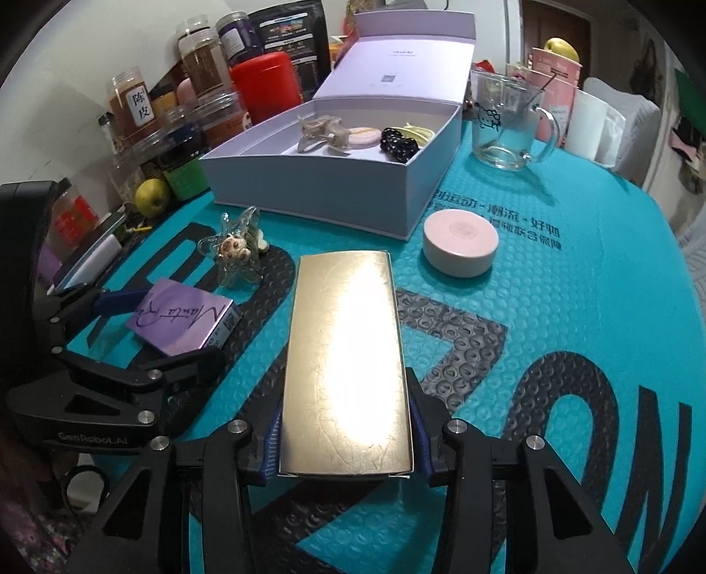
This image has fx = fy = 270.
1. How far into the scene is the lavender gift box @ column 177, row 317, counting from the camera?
5.9 inches
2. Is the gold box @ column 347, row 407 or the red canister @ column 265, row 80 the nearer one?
The gold box
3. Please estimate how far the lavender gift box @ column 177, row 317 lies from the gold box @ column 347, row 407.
4.9 inches
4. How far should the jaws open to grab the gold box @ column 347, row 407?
1.8 inches
